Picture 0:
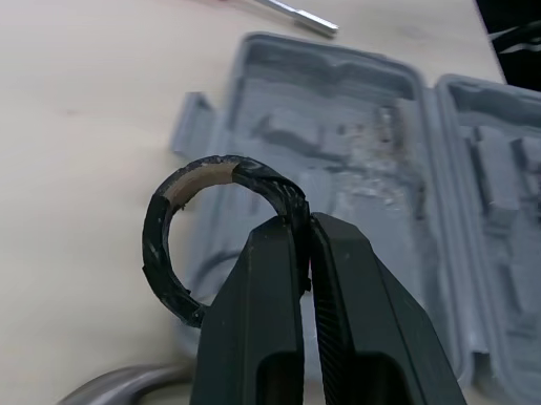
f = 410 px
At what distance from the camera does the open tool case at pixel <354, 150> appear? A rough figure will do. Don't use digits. Twenty-three centimetres
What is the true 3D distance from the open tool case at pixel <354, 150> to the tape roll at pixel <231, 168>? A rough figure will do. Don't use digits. Fourteen centimetres
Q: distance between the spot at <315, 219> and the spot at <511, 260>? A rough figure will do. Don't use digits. Sixteen centimetres
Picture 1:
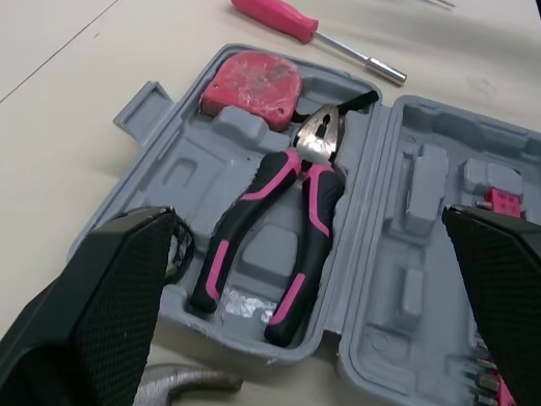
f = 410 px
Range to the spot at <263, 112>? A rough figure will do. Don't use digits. Twenty-seven centimetres
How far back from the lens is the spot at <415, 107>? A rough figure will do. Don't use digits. Twenty-eight centimetres
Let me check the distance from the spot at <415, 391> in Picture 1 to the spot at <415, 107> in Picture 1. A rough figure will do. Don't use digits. Eighteen centimetres
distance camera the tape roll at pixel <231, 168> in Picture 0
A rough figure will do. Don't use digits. Ten centimetres
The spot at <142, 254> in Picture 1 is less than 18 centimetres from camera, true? Yes
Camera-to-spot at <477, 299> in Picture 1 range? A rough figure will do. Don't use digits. Nine centimetres
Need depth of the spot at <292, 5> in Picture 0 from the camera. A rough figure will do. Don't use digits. Thirty-two centimetres
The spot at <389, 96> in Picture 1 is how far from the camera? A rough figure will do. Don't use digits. Thirty-one centimetres
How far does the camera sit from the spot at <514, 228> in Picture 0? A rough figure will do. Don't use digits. Twenty-one centimetres
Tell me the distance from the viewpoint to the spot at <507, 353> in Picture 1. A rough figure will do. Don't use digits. Seven centimetres
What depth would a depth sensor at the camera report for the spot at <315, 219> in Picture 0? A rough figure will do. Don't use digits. Nine centimetres
